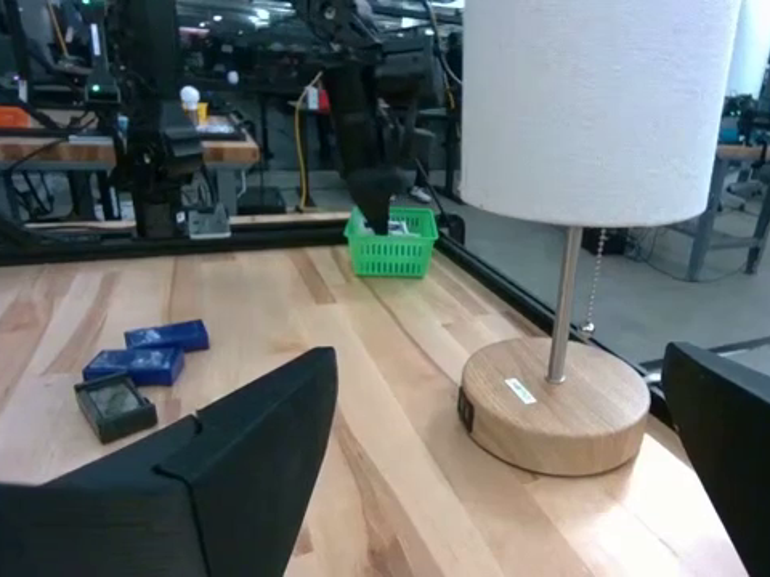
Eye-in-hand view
Operator: How far is the lamp @ 597,74 from my fingertips?
A. 19cm
B. 28cm
Robot: A
Operator: left or right of the gripper, the blue box @ 154,366?
A. left
B. right
Robot: A
Operator: What's the along-axis gap between the gripper tips and the blue box @ 154,366?
A. 55cm
B. 26cm
C. 12cm
D. 119cm
Robot: B
